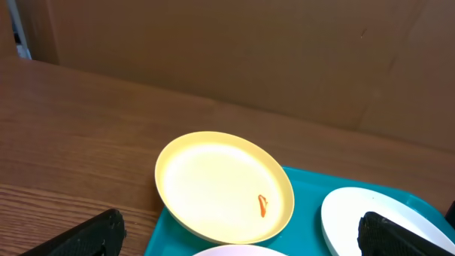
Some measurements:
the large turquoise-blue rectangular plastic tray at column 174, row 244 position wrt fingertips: Left: 7.1 cm, then down: 14.5 cm, then forward: 11.1 cm
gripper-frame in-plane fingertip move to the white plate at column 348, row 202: Right: 15.9 cm, then down: 17.5 cm
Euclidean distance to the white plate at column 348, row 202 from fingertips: 31.6 cm
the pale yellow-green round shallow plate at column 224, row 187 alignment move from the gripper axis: Left: 2.3 cm, then down: 13.8 cm
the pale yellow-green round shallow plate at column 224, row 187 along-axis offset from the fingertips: 19.8 cm
